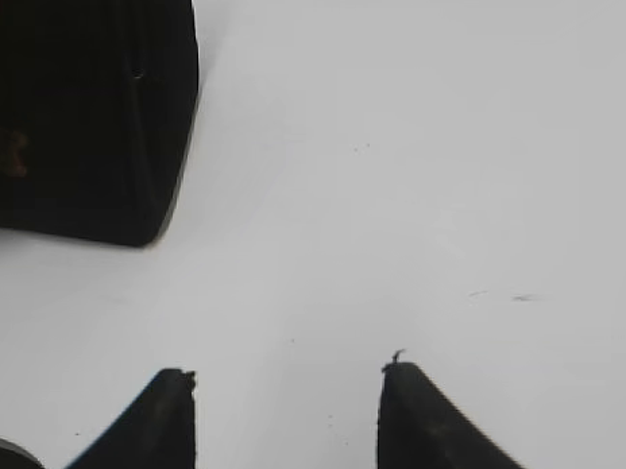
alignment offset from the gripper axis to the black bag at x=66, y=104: 10.6 cm to the left, then 1.7 cm up
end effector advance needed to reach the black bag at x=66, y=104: 23.9 cm
